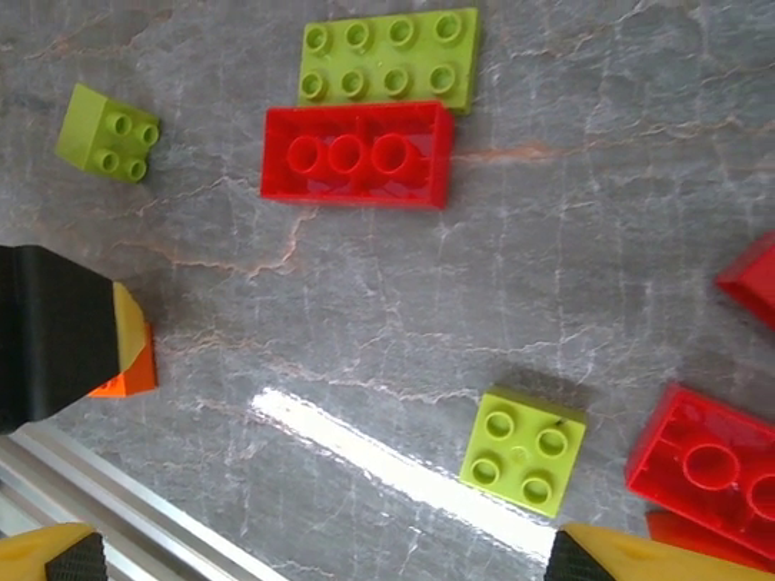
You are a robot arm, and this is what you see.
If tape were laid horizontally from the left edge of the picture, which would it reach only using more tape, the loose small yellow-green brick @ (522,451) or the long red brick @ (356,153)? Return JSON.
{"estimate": "the loose small yellow-green brick"}
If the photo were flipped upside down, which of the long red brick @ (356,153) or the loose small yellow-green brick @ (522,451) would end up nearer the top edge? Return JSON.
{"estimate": "the loose small yellow-green brick"}
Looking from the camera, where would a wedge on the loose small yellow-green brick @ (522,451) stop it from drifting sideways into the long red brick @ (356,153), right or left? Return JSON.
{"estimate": "left"}
